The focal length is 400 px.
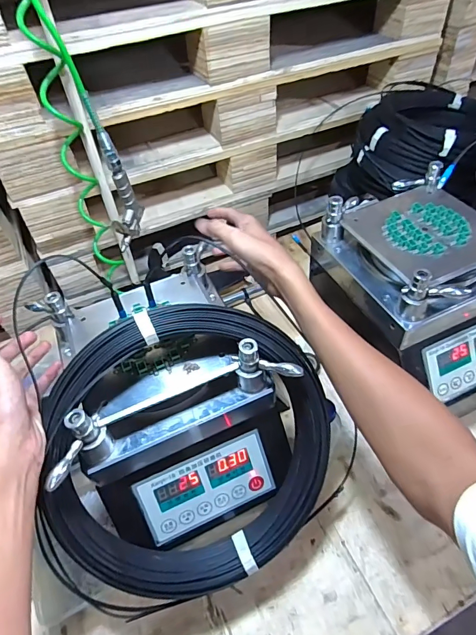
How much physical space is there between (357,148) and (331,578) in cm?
82.1

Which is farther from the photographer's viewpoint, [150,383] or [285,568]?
[285,568]

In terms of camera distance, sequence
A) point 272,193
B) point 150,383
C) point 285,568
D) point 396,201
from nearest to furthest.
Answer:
point 150,383 → point 285,568 → point 396,201 → point 272,193

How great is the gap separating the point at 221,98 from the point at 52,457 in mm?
735

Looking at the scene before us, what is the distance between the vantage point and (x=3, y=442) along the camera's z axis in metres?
0.325

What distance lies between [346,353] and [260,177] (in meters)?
0.694

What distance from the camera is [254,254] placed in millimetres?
456

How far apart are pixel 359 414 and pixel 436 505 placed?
96mm

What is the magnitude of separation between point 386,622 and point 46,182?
888 millimetres

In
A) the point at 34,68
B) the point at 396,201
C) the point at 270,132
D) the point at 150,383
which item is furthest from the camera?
the point at 270,132

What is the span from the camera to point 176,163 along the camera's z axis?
2.861ft

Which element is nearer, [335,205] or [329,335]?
[329,335]

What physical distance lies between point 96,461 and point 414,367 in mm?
401

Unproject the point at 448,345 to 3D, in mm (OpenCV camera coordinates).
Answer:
(280, 37, 532)

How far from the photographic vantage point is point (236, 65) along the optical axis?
80.1 centimetres

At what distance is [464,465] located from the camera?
321 mm

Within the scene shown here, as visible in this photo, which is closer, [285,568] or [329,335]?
[329,335]

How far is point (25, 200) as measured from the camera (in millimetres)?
781

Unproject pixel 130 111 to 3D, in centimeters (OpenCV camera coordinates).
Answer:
(-20.2, -38.8, 75.3)

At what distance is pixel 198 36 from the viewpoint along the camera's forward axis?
0.746 meters

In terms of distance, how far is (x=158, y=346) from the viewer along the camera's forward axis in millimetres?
450

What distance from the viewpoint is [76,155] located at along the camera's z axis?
0.766 metres

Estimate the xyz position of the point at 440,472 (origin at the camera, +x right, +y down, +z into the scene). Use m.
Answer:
(0.164, 0.125, 0.324)
